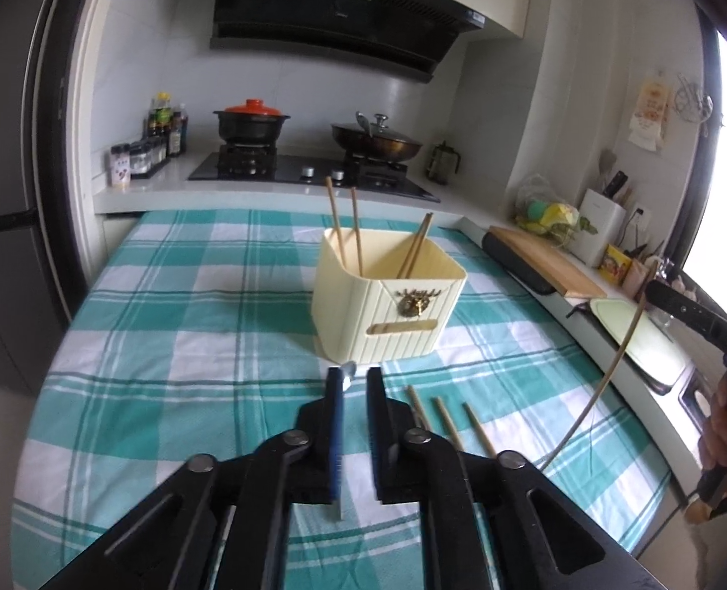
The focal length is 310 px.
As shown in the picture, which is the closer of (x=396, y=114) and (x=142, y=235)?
(x=142, y=235)

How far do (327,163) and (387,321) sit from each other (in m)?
0.90

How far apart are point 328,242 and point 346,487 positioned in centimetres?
26.2

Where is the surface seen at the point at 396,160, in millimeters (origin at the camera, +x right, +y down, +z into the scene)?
(112, -446, 952)

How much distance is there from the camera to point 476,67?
3.275 feet

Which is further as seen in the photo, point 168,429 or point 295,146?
point 295,146

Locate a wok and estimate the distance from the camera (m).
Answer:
(379, 140), 0.846 m

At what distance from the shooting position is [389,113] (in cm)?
115.8

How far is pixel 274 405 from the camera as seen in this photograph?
295mm

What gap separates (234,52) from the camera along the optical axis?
2.692ft

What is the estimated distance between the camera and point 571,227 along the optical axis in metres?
0.84

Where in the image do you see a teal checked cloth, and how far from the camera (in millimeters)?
(179, 327), 344 millimeters

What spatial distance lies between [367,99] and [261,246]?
92.4 cm

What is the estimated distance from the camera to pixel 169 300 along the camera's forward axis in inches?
14.91

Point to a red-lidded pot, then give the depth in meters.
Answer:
(251, 119), 0.742 meters

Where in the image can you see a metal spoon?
[348,370]

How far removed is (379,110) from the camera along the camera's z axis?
1140 millimetres

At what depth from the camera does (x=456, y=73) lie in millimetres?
1107

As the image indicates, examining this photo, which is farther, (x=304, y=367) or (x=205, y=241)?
(x=205, y=241)

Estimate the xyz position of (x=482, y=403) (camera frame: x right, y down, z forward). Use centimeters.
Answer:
(15.5, 13.8, 35.8)

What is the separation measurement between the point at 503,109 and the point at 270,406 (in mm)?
1203

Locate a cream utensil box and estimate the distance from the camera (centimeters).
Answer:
(388, 301), 32.3 centimeters
